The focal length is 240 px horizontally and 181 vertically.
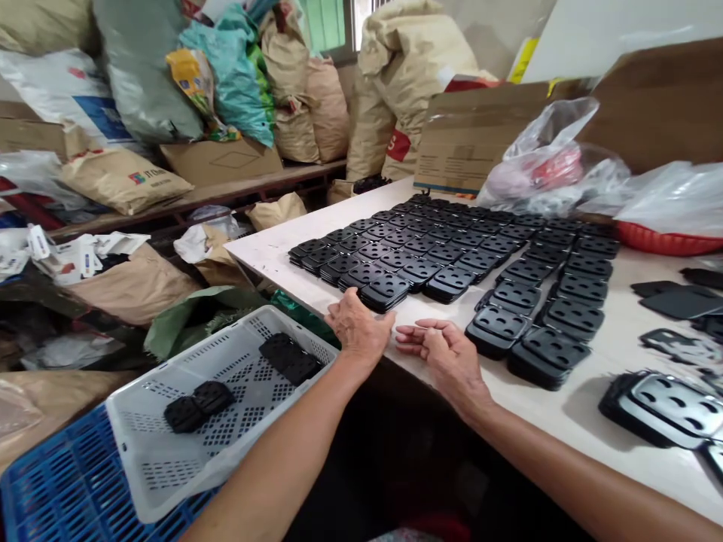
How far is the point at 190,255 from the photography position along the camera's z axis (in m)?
1.126

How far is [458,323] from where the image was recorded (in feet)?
1.350

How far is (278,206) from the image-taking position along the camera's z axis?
1374 mm

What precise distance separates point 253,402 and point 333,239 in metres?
0.601

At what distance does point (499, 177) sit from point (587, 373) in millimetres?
582

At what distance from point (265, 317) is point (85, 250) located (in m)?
0.880

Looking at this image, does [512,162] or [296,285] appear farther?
[512,162]

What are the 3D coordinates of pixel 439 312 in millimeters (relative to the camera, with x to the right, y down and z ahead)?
(139, 98, 440)

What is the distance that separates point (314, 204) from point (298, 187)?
226 millimetres

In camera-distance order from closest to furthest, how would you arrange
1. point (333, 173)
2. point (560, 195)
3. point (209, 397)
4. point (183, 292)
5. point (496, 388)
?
point (496, 388), point (209, 397), point (560, 195), point (183, 292), point (333, 173)

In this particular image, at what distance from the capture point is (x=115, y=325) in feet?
3.125

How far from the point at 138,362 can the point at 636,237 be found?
2.141 m

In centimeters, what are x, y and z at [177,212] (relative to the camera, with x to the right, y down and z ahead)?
(-89.3, -37.9, 107.1)

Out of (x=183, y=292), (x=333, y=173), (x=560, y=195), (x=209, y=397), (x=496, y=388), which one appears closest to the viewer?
(x=496, y=388)

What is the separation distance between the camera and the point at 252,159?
4.536ft

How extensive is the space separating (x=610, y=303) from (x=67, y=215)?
6.635 feet

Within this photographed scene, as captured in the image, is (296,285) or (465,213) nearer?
(296,285)

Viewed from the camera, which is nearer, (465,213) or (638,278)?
(638,278)

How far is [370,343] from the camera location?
33.8cm

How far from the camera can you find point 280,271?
22.15 inches

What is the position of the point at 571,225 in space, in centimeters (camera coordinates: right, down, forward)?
(52.1, -15.2, 64.5)

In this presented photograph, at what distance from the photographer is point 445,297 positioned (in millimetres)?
454

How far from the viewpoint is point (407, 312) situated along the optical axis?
0.433 m
